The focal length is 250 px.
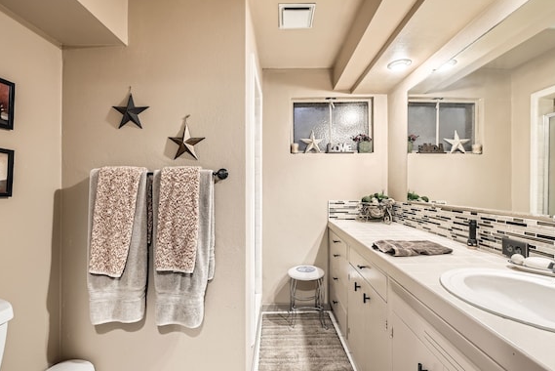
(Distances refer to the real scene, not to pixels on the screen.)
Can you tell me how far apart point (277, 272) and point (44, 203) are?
194 centimetres

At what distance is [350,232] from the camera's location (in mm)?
1900

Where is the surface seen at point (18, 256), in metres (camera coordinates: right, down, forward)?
(-1.17, 0.32, 1.12)

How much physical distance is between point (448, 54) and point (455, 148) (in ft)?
2.09

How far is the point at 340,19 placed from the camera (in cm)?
183

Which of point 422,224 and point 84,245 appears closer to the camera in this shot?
point 84,245

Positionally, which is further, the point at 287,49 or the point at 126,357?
the point at 287,49

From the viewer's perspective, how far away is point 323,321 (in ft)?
7.72

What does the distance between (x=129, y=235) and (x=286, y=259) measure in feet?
5.45

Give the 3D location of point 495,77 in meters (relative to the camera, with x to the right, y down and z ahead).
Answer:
(1.18, -0.58, 1.35)

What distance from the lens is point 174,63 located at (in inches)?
53.4

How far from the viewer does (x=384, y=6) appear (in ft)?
4.62

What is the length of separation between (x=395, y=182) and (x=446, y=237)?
33.6 inches

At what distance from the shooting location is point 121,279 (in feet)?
4.10

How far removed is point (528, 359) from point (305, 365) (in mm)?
1603

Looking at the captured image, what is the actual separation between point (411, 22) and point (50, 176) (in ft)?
7.08

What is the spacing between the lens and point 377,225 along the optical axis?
2.28 m

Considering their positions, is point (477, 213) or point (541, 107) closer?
point (541, 107)

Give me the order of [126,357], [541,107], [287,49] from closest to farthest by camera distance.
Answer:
[541,107] < [126,357] < [287,49]

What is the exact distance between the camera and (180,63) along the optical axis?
135 cm

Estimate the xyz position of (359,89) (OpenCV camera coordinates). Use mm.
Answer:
(825, -964, 2525)

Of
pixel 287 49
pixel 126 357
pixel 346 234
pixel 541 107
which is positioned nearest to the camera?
pixel 541 107

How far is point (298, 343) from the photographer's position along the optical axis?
2.05 m
